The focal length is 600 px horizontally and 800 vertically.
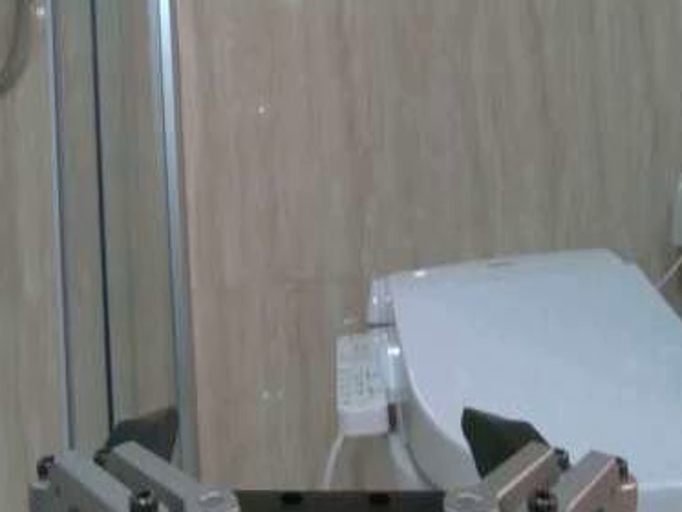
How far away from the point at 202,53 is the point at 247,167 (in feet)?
0.67

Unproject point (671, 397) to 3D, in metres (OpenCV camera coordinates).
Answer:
(0.342, 0.109, 0.648)

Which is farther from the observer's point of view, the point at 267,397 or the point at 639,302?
the point at 267,397

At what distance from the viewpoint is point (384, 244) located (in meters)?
1.23

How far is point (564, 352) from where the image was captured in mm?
750

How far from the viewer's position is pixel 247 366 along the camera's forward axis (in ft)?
3.99

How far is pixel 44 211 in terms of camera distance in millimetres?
1196

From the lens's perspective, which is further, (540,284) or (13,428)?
(13,428)

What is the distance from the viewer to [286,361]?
121.7 cm

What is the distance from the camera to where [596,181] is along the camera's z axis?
1.24 metres

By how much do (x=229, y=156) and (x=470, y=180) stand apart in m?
0.49

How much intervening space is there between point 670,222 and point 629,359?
62.9 cm

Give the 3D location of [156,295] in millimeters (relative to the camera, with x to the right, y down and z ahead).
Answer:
(-380, 60, 1203)

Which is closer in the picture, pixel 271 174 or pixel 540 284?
pixel 540 284

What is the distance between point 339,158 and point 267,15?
0.882 feet

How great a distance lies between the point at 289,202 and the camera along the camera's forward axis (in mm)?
1219

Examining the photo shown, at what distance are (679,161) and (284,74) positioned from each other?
805 millimetres

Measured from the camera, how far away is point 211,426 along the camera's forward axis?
1.22m

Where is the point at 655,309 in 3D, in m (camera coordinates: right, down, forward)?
(0.413, 0.052, 0.819)

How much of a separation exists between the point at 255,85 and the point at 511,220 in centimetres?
56.2

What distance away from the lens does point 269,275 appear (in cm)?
121.8
